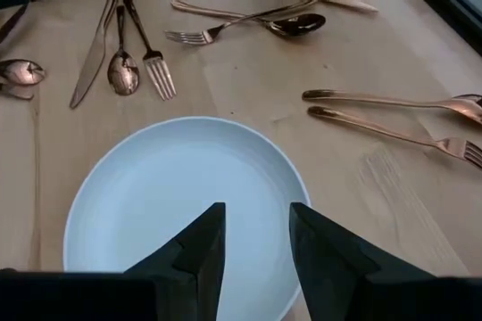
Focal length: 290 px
**Question:** If a robot that mixes up left and right were told to grab the one on the right in this view, which of the fork at (457, 147) or the knife at (96, 54) would it grab?
**Answer:** the knife

**Question:** If I want to set a napkin beside the knife at (96, 54) on the side facing the spoon at (478, 107), which side of the knife at (96, 54) is that in the image, right or left?
**Answer:** right

